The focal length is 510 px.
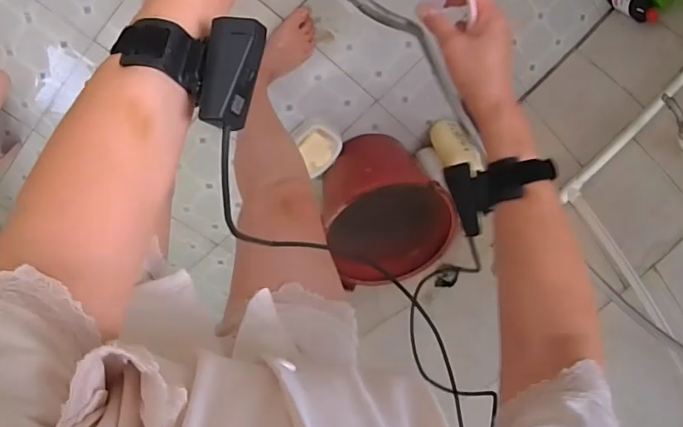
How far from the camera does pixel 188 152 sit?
120.4 centimetres

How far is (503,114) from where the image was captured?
1.480 ft

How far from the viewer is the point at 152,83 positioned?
0.938 ft

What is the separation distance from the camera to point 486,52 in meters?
0.460

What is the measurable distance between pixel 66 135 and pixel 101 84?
0.041m

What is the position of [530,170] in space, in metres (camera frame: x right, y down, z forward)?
(0.173, -0.033, 0.440)

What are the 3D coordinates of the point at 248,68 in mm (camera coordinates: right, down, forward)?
(-57, -91, 305)

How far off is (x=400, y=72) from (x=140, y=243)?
1.001m

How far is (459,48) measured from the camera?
46.5cm

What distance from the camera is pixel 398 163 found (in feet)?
4.200

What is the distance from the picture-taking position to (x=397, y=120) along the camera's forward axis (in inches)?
49.25

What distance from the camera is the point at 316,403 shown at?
0.833 feet

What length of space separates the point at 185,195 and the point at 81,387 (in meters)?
1.141

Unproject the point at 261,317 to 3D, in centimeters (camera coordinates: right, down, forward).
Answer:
(-8.0, 10.8, 51.4)

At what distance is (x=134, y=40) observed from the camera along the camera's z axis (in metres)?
0.289
